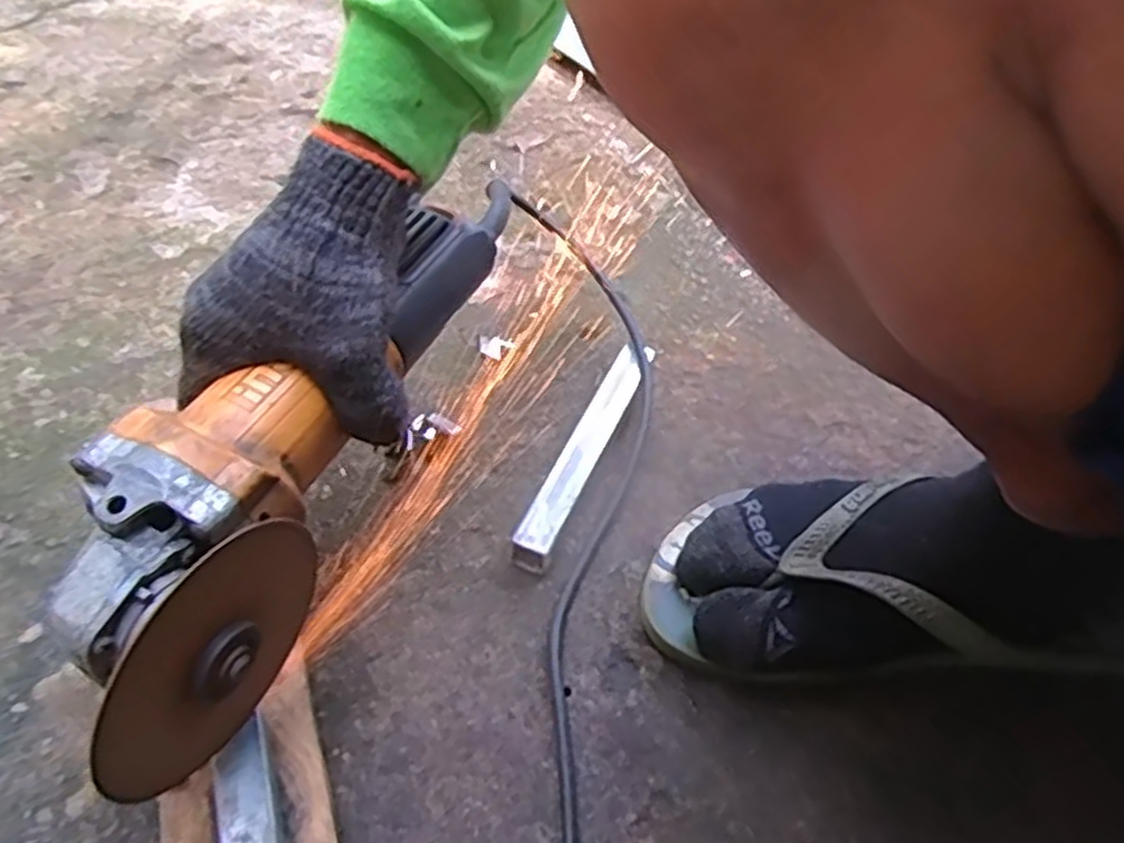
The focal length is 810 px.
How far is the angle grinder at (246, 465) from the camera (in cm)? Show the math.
Opposite edges: (421, 207), (109, 800)
Physical span ≈ 29.4 cm
Span in the image = √((421 − 109)² + (800 − 207)²) = 670 px
Distance from the camera = focal length × physical span / span in the image = 810 × 29.4 / 670 = 35.5 cm
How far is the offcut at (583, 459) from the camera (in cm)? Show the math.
Opposite edges: (631, 348), (521, 568)
Physical span ≈ 14.0 cm
Span in the image = √((631 − 521)² + (568 − 348)²) = 246 px
Distance from the camera = focal length × physical span / span in the image = 810 × 14.0 / 246 = 46.1 cm
